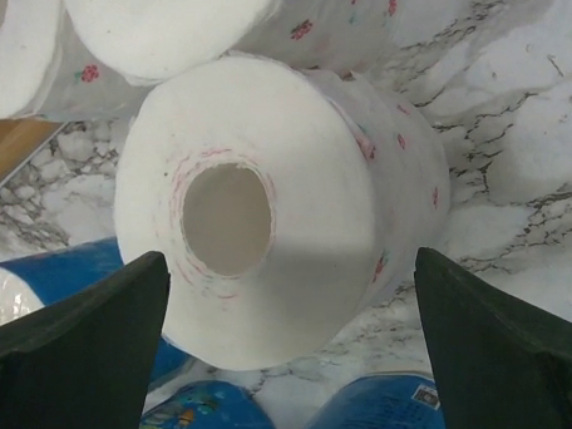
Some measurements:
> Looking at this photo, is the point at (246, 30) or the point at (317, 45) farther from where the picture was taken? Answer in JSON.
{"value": "point at (317, 45)"}
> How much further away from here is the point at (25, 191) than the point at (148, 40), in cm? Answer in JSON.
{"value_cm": 23.7}
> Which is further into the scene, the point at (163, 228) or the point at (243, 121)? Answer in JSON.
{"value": "point at (163, 228)"}
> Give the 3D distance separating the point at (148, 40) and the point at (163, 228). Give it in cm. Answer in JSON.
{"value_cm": 6.9}
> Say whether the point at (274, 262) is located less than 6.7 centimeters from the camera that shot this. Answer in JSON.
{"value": false}
